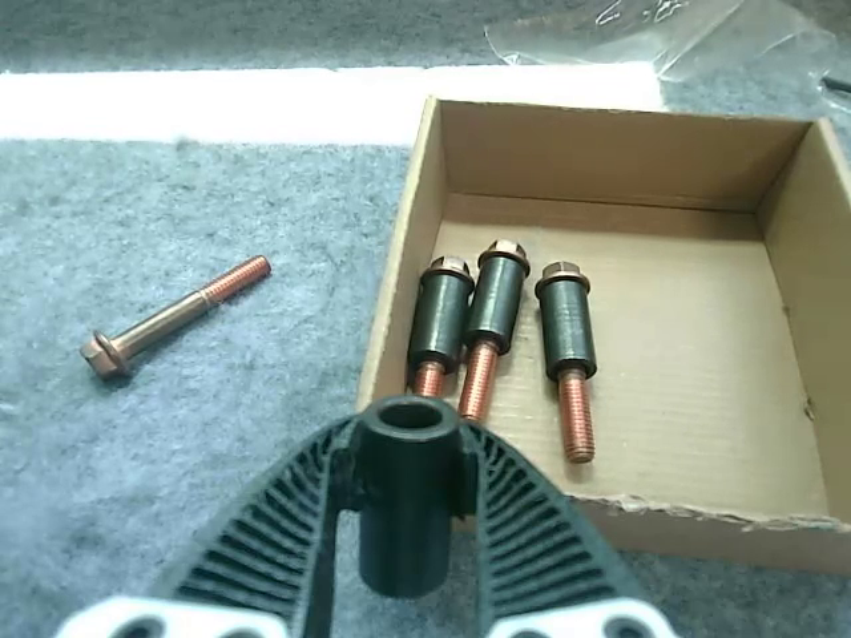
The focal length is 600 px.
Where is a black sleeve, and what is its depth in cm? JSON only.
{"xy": [403, 512], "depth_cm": 11.5}
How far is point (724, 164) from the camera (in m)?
0.245
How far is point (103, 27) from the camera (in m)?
0.363
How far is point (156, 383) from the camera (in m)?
0.221
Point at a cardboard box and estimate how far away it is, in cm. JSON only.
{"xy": [398, 239], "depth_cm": 19.2}
